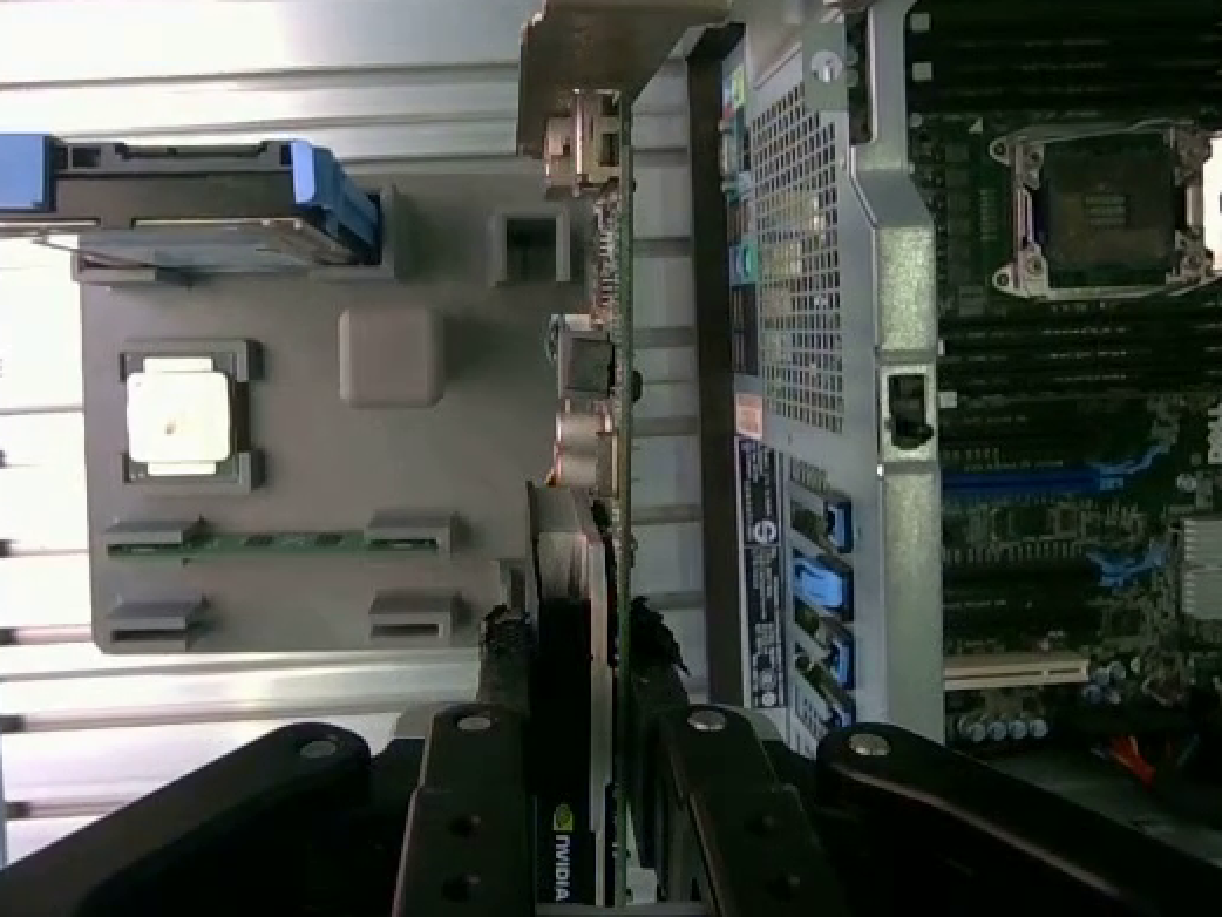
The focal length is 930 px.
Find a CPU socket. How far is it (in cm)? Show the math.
Pixel: (1108, 198)
Edges: (1015, 213), (1203, 209)
Span in the image = √((1203 − 1015)² + (213 − 209)²) = 188 px
Real span ≈ 8.1 cm
Depth = focal length × real span ÷ span in the image = 930 × 8.1 ÷ 188 = 40.1 cm
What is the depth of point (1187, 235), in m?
0.396
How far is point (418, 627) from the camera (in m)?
0.392
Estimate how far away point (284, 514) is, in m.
0.405
